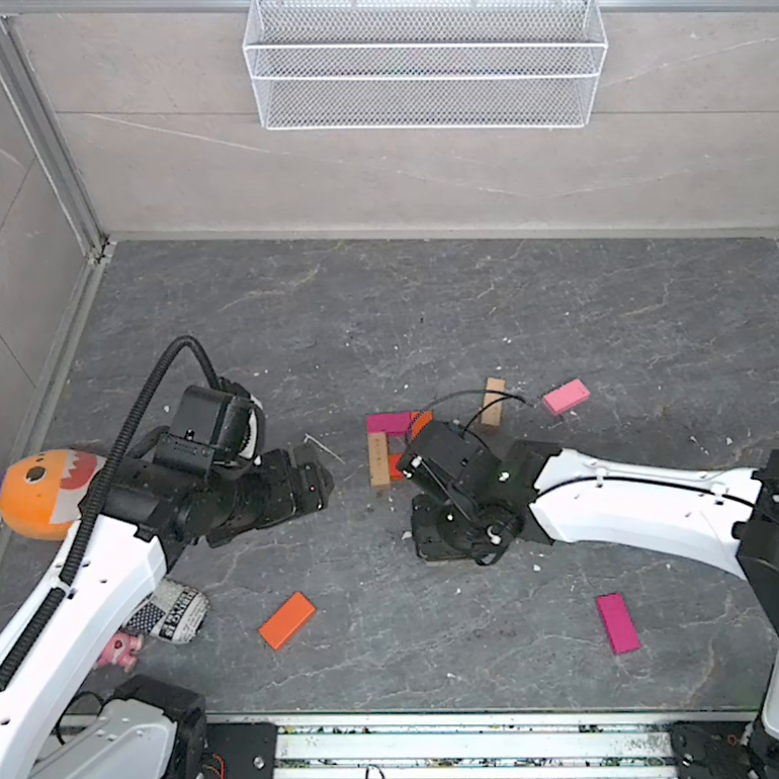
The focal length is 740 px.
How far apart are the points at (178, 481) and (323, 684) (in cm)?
38.2
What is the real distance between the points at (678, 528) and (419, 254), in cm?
75.0
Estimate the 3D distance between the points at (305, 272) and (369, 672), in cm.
60.6
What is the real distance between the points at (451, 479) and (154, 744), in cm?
33.3
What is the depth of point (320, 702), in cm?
79.2
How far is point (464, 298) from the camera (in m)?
1.151
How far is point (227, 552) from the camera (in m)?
0.894
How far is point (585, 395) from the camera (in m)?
1.024
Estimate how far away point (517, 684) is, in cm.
80.4
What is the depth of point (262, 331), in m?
1.112
